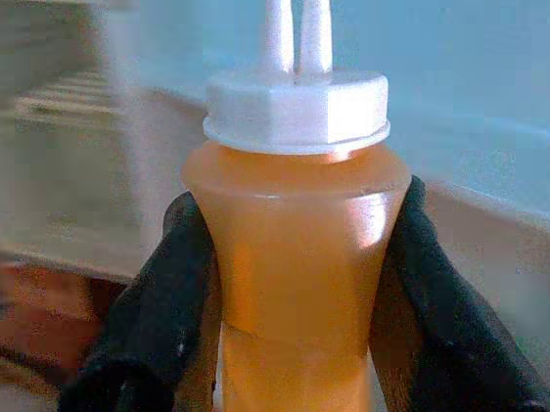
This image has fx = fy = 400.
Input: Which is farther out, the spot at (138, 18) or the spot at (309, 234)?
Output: the spot at (138, 18)
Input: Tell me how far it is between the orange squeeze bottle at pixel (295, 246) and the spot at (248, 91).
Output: 0.027 m
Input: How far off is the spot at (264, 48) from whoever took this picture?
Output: 0.069 m
